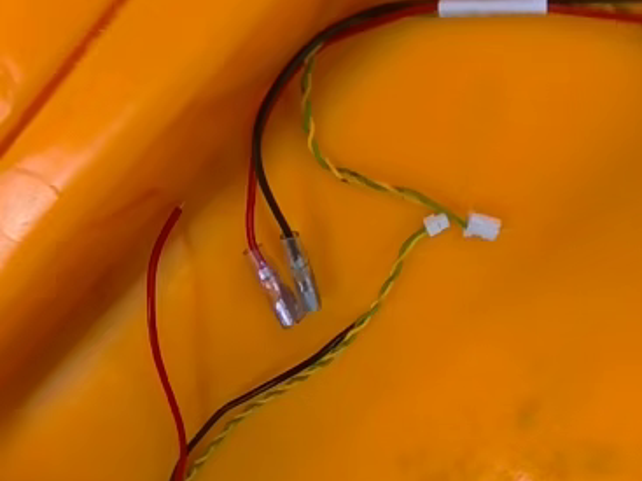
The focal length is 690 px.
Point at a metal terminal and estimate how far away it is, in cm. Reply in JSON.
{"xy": [298, 268], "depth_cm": 17.2}
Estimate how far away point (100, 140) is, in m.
0.103
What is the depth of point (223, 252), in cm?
17.8
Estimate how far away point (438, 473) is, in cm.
20.6
